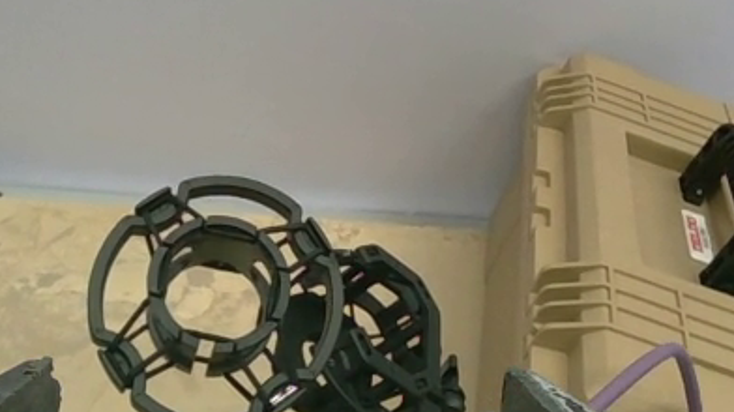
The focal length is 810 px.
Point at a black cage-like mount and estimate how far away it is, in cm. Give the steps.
Pixel: (279, 255)
Opposite edges: (123, 390), (305, 217)
Apparent size = sqrt((305 - 123)^2 + (390 - 217)^2) = 251 px
Actual size ≈ 9.5 cm
Distance from the camera = focal length * actual size / apparent size = 810 * 9.5 / 251 = 30.7 cm
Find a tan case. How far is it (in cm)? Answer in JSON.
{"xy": [594, 291], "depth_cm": 49.2}
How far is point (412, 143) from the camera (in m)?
0.80
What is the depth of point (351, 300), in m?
0.43
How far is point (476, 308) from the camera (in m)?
0.77
